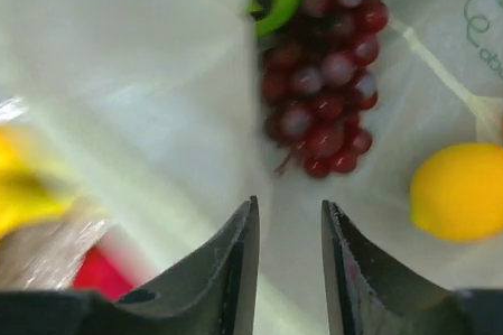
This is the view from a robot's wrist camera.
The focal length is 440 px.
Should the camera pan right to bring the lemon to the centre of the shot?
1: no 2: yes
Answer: 2
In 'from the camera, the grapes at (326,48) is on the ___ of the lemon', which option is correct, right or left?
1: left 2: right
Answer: 1
